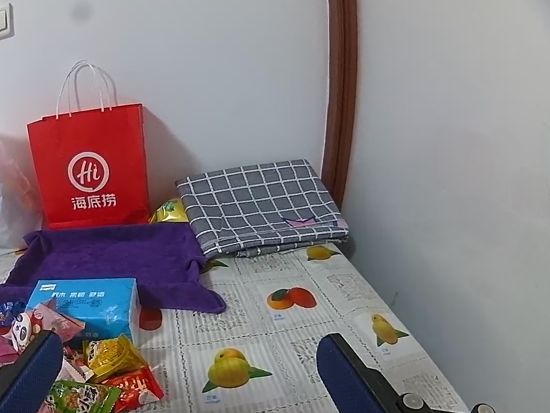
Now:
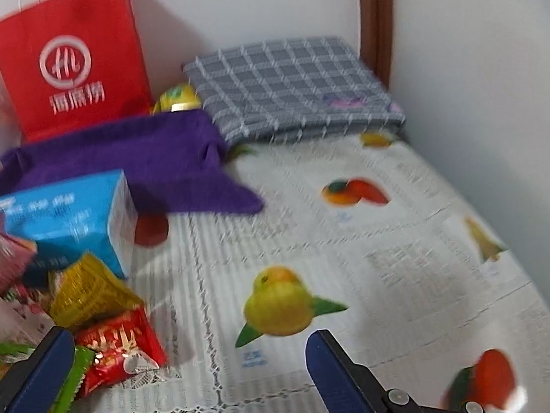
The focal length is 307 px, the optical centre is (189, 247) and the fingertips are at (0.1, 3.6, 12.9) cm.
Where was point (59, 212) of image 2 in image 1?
[95, 303]
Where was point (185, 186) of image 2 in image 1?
[173, 291]
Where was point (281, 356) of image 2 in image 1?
[228, 398]
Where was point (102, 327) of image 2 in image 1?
[125, 376]
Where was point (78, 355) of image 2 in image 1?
[110, 391]
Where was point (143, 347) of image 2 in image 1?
[150, 389]
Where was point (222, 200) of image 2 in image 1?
[198, 303]
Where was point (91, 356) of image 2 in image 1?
[119, 392]
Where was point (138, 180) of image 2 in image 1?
[142, 283]
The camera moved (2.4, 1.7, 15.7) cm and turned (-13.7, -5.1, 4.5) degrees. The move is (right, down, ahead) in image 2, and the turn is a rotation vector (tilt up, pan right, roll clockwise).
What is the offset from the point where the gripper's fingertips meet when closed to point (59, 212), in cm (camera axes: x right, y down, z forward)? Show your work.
Match in image 1: (95, 303)
Lens distortion: small
Corrected for the turn = (95, 303) rotated by (13.7, 5.1, -4.5) degrees = (127, 234)
Shift in x = 127 − 59 = 68 px
Pixels from centre = 127 − 189 = -62 px
Depth = (focal length × move right − pixels from centre × move ahead) ÷ shift = (307 × 2.4 − (-62) × 15.7) ÷ 68 = (736.8 − (-973.4)) ÷ 68 = 1710.2 ÷ 68 = 25.2 cm
Right of the camera ≈ -11.4 cm
Down from the camera ≈ -3.0 cm
From the fingertips = (right, down, depth) − fingertips = (-11.4, -3.0, 25.2) − (0.1, 3.6, 12.9) = (-11.5, -6.6, 12.3) cm
Would closing now pinch that exact spot? no
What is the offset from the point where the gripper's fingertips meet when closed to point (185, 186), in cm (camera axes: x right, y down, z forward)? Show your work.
Match in image 1: (173, 291)
Lens distortion: too large to triangulate
Estimated depth ≈ 29.5 cm
Right of the camera = (x − centre x) × depth ÷ focal length = (185 − 189) × 29.5 ÷ 307 = -0.4 cm
Down from the camera = (y − centre y) × depth ÷ focal length = (186 − 247) × 29.5 ÷ 307 = -5.9 cm
From the fingertips = (right, down, depth) − fingertips = (-0.4, -5.9, 29.5) − (0.1, 3.6, 12.9) = (-0.5, -9.5, 16.6) cm
Would closing now pinch that exact spot? no
